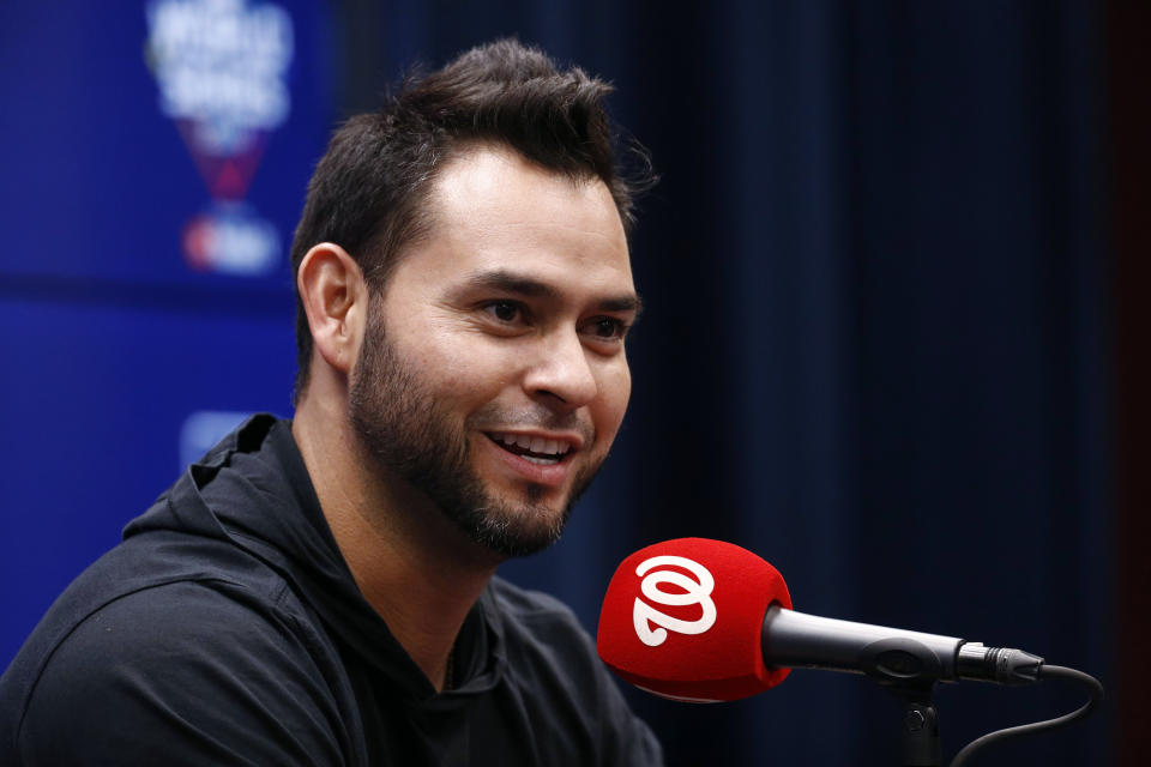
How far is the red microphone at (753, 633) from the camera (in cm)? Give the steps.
Opposite edges: (600, 659), (1042, 659)
Real size parallel to the image plane ≈ 18.5 cm
Size in the image = 1042 − 600 = 442 px
Focal length ≈ 8340 px
Distance from the camera = focal length × real size / size in the image = 8340 × 18.5 / 442 = 349.1 cm
